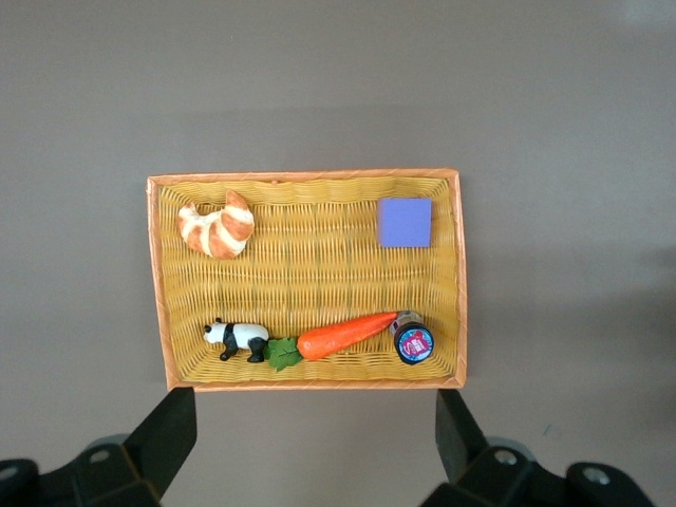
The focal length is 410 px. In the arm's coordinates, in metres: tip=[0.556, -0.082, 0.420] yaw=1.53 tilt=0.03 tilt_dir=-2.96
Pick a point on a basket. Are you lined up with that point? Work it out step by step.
Basket: pixel (313, 268)
Where the gripper would land: (336, 285)
Offset right in the picture: about -0.032 m
Offset up in the picture: about 0.024 m
Picture right, in the arm's axes = (cos(yaw), sin(yaw)) = (cos(1.53), sin(1.53)) = (0.041, 0.999)
Picture up, in the arm's axes = (-sin(yaw), cos(yaw)) = (-0.999, 0.041)
Move = offset right * picture right + offset up * picture up = -0.032 * (0.041, 0.999) + 0.024 * (-0.999, 0.041) = (-0.025, -0.031) m
Goal = tip + move = (0.556, -0.082) + (-0.025, -0.031) = (0.531, -0.113) m
Distance to move = sqrt((-0.025)^2 + (-0.031)^2) = 0.040 m
Lined up (within 0.02 m)? 0.040 >= 0.02, so no
